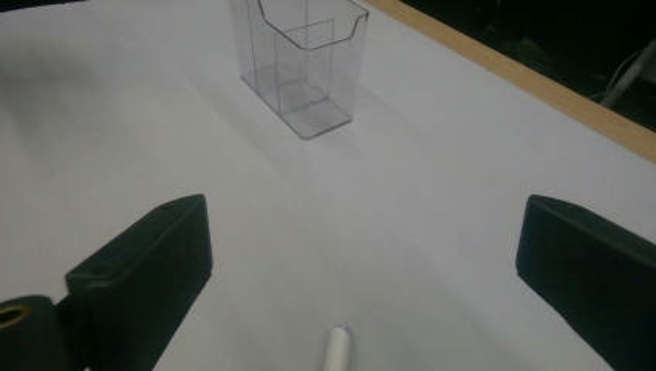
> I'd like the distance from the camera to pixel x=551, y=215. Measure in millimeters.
77 millimeters or so.
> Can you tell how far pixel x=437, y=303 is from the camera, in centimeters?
Looks like 21 centimeters.
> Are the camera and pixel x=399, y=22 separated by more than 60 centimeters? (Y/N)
N
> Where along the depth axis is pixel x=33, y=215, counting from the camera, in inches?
9 inches from the camera.
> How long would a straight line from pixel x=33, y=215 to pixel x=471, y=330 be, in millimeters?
Just about 300 millimeters.
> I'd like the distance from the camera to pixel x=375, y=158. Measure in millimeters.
298 millimeters from the camera.
